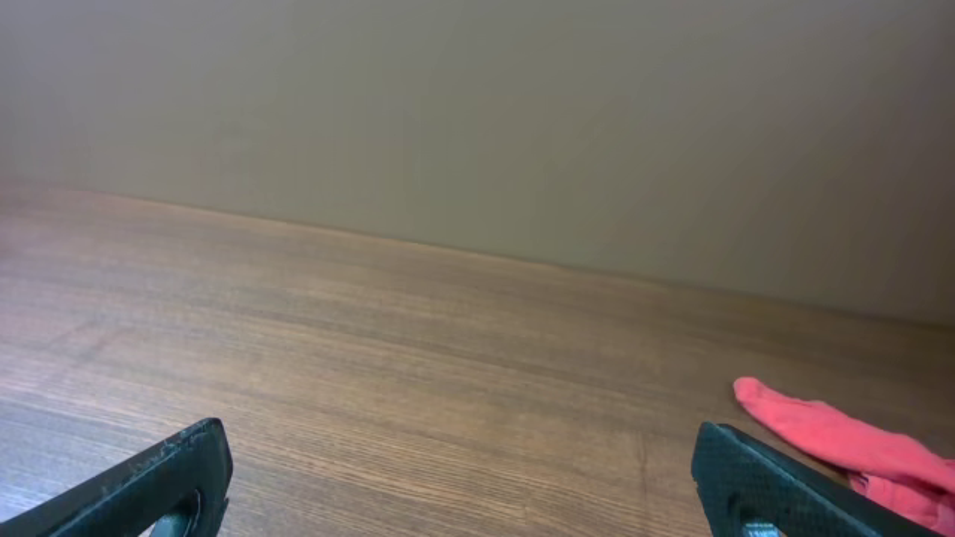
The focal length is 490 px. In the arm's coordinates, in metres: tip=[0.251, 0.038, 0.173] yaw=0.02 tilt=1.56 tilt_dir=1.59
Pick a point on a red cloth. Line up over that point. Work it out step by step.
Red cloth: at (900, 475)
Spot straight below the gripper: below the image
Error right in the image ≈ 0.309 m
Error up in the image ≈ 0.171 m
Image right, in the arm's axes = (cos(yaw), sin(yaw)) = (cos(0.02), sin(0.02)) = (1.000, 0.020)
Image up, in the arm's axes = (-sin(yaw), cos(yaw)) = (-0.020, 1.000)
Move = error right · image right + error up · image up = 0.309 · (1.000, 0.020) + 0.171 · (-0.020, 1.000) = (0.306, 0.177) m
Goal = tip + move = (0.251, 0.038) + (0.306, 0.177) = (0.557, 0.215) m
Distance to move = √(0.306² + 0.177²) = 0.354 m
Lined up already (within 0.02 m)? 0.354 ≥ 0.02, so no
